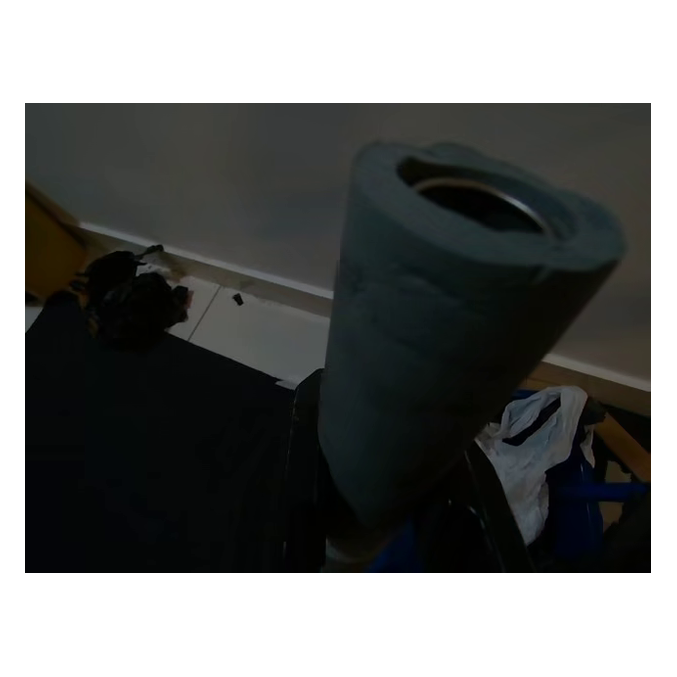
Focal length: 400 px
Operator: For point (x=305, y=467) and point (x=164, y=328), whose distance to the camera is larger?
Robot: Point (x=164, y=328)
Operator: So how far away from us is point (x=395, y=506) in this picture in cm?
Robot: 6.8 centimeters
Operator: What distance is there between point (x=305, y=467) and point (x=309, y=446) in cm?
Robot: 0.4 centimeters
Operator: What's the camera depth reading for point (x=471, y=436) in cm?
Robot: 6.0 centimeters
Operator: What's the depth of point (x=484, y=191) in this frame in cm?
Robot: 6.5 centimeters
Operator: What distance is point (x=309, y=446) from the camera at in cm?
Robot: 6.6 centimeters
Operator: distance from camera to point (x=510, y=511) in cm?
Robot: 6.6 centimeters
